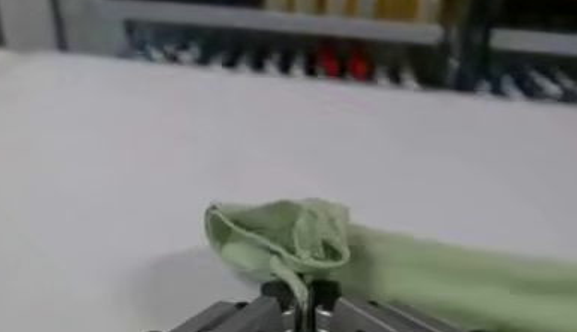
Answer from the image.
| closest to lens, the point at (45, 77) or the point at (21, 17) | The point at (45, 77) |
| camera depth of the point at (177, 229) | 30.4 cm |
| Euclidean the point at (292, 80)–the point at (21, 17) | 176.3 cm |
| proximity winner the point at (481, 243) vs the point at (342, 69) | The point at (481, 243) |
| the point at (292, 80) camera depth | 55.7 cm |
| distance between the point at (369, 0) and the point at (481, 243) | 99.6 cm |
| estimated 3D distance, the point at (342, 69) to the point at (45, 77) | 92.5 cm |
